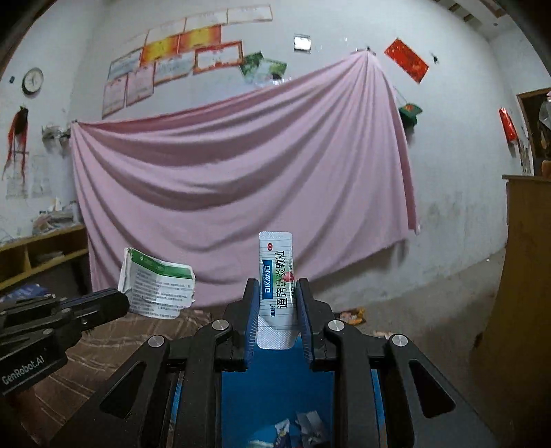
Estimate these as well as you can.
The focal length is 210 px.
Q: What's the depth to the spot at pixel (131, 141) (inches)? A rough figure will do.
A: ~33 inches.
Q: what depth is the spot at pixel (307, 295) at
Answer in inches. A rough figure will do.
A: ~4 inches.
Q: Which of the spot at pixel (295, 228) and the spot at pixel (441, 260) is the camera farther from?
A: The spot at pixel (441, 260).
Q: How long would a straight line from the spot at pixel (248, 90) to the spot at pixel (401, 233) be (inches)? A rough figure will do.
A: ~42 inches.
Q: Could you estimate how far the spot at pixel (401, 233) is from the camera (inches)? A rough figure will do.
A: ~37 inches.
